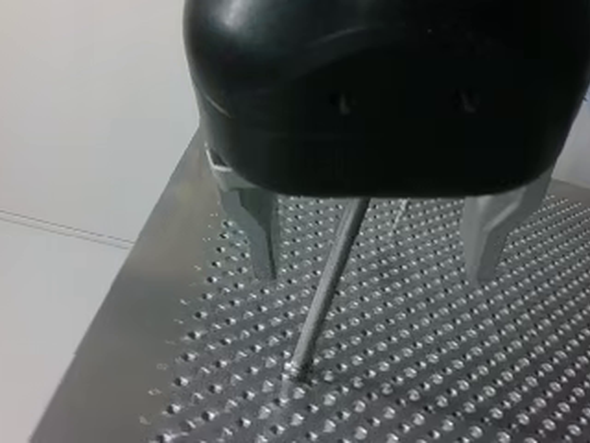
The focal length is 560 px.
Looking at the spot at pixel (x=343, y=423) and the spot at pixel (x=23, y=65), the camera sits closer to the spot at pixel (x=343, y=423).
Of the pair the thin upright post located at (x=325, y=285) and the spot at pixel (x=401, y=329), the one farther out is the spot at pixel (x=401, y=329).
From the lens, the spot at pixel (x=11, y=100) is about 1287 mm away.
Of the two, the spot at pixel (x=170, y=353) and the spot at pixel (x=78, y=23), the farther is the spot at pixel (x=78, y=23).
Along the camera's viewing axis, the spot at pixel (x=50, y=120) is 1306 mm out.
The direct distance between the thin upright post located at (x=325, y=285) and the spot at pixel (x=170, y=353) works out to 109 mm.
Measured point to point, the spot at pixel (x=11, y=100) and the spot at pixel (x=401, y=329) are 1162 mm apart.
